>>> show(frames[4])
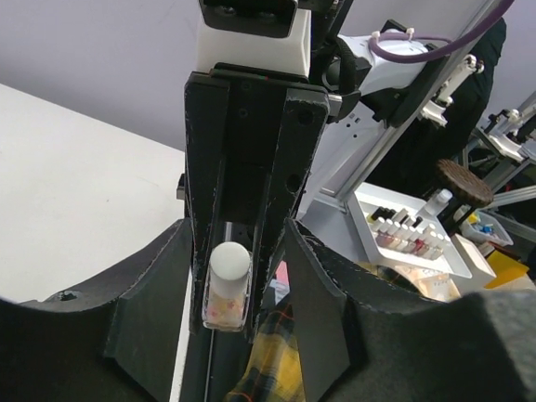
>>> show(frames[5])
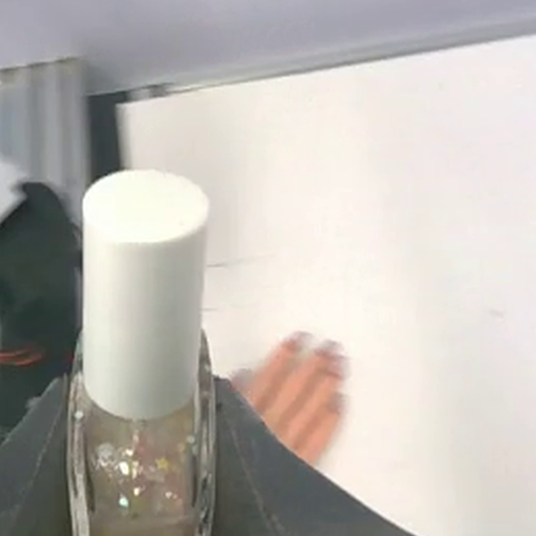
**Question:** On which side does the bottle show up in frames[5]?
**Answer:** left

